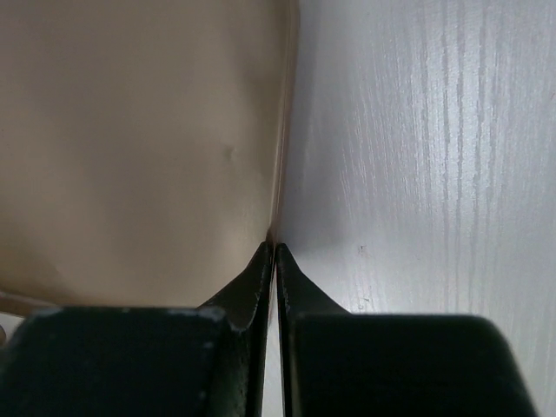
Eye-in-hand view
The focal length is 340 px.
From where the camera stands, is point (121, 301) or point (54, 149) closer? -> point (54, 149)
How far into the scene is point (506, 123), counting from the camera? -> roughly 4.3 inches
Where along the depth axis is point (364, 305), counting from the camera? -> roughly 6.3 inches
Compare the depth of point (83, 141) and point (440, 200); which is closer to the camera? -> point (440, 200)
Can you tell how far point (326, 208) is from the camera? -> roughly 5.4 inches
